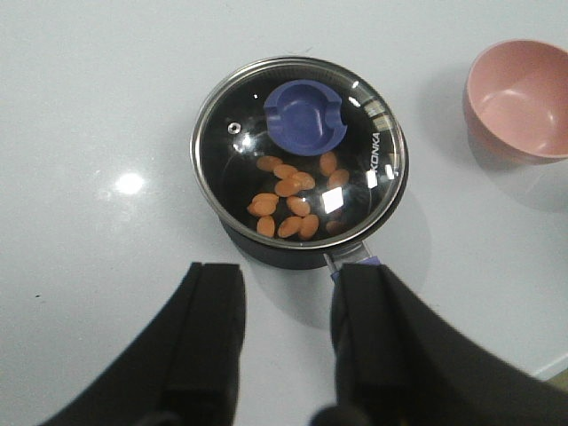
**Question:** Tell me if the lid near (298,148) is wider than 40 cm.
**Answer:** no

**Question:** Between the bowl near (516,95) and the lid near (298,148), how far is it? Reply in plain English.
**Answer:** Measured in 3D, the distance from the lid near (298,148) to the bowl near (516,95) is 30.0 cm.

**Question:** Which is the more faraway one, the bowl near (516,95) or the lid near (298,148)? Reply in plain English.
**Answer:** Seen from the camera, of the bowl near (516,95) and the lid near (298,148) the further one is the bowl.

